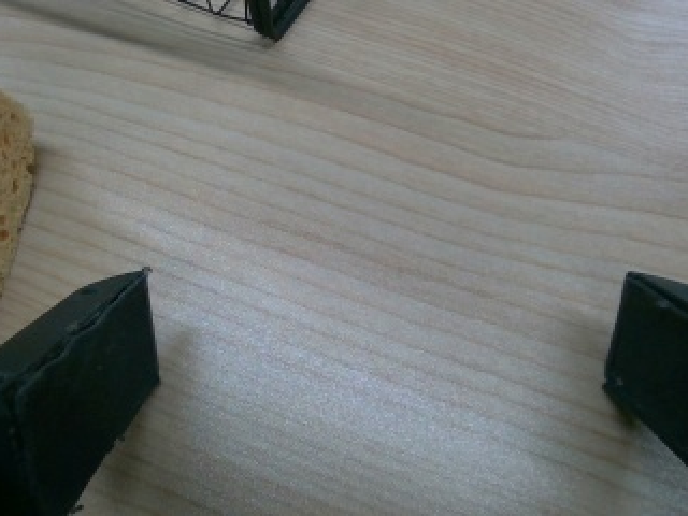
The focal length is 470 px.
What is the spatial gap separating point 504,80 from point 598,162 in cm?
3.5

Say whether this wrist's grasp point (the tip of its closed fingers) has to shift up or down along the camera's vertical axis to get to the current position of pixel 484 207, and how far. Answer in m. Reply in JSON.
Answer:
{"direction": "up", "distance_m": 0.021}

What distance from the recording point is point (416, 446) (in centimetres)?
9.0

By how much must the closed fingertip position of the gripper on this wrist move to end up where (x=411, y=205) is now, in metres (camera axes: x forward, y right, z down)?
(0.002, 0.009, -0.021)

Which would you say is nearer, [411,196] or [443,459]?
[443,459]

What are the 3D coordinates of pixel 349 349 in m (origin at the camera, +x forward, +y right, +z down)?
(0.099, 0.001, 0.019)

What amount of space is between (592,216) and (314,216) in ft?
0.22

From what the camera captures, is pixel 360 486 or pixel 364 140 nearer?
pixel 360 486

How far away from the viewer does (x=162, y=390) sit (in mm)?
95

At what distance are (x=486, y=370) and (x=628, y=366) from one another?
26 mm

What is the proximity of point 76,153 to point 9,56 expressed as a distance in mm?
47

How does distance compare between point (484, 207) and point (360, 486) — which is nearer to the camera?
point (360, 486)

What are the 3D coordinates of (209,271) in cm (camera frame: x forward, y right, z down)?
(10.7, -3.1, 0.3)

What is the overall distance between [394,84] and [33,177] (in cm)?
9.9

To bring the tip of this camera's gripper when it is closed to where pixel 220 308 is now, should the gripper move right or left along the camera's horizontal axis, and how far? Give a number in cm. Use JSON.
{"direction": "left", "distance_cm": 3.5}

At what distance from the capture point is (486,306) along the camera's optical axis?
10.3 centimetres

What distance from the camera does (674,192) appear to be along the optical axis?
4.57 inches

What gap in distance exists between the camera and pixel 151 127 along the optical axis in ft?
0.41

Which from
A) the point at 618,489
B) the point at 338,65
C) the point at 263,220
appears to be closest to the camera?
the point at 618,489

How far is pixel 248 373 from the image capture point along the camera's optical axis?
96 mm

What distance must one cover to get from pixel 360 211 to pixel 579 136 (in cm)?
6.3

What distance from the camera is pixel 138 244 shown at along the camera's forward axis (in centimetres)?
11.0

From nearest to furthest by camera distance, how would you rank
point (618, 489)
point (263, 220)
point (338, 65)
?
point (618, 489) < point (263, 220) < point (338, 65)

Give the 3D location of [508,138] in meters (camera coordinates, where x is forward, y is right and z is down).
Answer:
(0.123, 0.043, -0.031)

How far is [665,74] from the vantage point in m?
0.14

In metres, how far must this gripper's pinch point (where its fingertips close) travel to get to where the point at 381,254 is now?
0.01

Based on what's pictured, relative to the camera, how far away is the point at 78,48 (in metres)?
0.14
